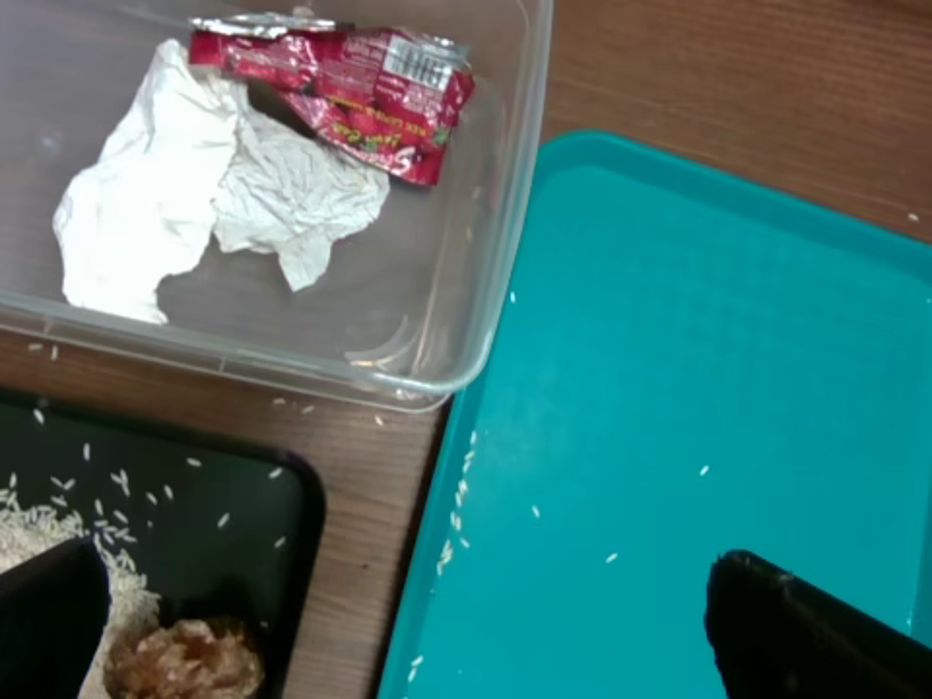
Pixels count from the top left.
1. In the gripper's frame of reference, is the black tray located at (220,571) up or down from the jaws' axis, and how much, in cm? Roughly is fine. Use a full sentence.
For the arm to point straight at the black tray located at (220,571), its up/down shift in the end effector's frame is 16 cm down.
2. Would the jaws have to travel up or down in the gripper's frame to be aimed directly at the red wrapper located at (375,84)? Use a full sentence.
For pointing at the red wrapper located at (375,84), the required vertical shift in the gripper frame is up.
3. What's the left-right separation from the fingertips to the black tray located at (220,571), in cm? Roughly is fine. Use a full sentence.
Centering the tool tip on the black tray located at (220,571) calls for a sideways translation of 9 cm left.
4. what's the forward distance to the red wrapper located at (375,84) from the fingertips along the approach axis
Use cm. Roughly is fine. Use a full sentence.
The approach depth from the fingertips to the red wrapper located at (375,84) is about 27 cm.
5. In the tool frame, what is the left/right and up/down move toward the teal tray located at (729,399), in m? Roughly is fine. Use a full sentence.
The sideways and vertical offset from the gripper's axis to the teal tray located at (729,399) is 0.18 m right and 0.11 m down.
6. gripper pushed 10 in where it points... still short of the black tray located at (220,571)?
No.
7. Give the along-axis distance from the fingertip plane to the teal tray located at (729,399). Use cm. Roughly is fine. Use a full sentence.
The approach-axis offset between the TCP and the teal tray located at (729,399) is 23 cm.
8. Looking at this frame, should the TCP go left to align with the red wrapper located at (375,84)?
Yes.
